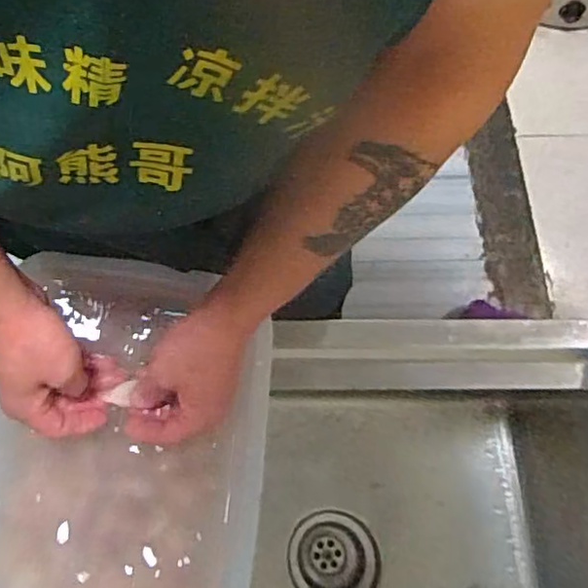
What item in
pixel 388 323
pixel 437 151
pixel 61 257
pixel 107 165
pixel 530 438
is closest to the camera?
pixel 107 165

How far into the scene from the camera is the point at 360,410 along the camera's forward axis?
89.7 cm

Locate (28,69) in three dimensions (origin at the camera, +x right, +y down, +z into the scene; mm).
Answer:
(-121, -102, 252)

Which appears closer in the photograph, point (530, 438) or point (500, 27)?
point (500, 27)

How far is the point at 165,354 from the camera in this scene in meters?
0.49

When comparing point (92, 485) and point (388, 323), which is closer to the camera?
point (92, 485)

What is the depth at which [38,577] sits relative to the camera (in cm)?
54.8

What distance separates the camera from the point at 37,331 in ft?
1.51

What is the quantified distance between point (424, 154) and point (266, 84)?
0.437 ft

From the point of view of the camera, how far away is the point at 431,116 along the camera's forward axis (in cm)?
36.5

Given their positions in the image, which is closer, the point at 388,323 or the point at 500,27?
the point at 500,27

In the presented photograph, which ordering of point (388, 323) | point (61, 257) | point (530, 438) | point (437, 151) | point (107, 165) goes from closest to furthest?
point (107, 165) → point (437, 151) → point (61, 257) → point (388, 323) → point (530, 438)

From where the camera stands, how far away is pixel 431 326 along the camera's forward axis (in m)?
0.69

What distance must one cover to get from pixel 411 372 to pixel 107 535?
33.1 centimetres

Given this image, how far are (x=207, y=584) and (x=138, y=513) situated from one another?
82 millimetres

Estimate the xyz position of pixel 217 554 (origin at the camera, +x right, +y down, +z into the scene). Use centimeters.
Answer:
(-7.2, 21.9, 56.7)

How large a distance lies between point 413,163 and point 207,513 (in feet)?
1.21

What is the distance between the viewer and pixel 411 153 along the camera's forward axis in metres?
0.38

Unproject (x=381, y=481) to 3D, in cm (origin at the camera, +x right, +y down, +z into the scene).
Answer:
(10.3, 23.7, 89.6)

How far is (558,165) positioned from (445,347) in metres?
1.12

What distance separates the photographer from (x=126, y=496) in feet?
1.90

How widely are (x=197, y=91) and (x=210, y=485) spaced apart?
405 mm

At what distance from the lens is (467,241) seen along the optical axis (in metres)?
1.57
